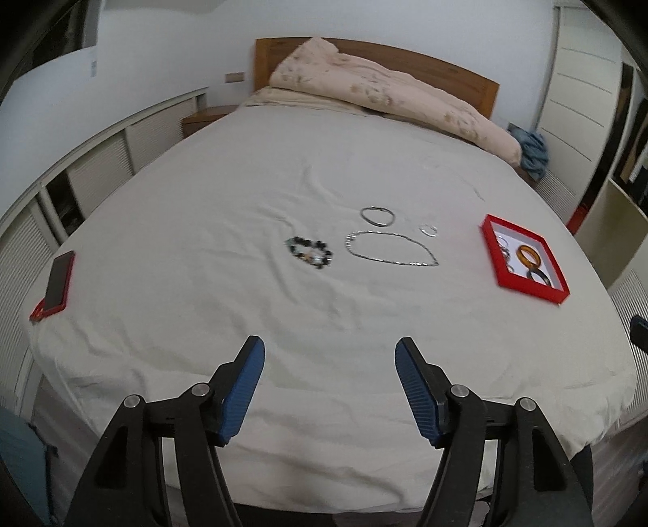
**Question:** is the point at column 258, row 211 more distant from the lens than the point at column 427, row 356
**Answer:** Yes

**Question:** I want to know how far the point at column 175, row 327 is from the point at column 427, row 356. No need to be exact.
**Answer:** About 34cm, straight-line.

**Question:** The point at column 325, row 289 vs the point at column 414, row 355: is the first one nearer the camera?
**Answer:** No

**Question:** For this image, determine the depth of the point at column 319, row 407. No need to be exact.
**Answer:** It's about 24cm away.

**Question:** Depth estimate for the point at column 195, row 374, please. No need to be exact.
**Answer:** I'd estimate 23cm.

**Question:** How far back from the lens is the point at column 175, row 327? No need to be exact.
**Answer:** Approximately 28cm.

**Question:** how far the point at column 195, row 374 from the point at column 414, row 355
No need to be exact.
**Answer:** Around 24cm.

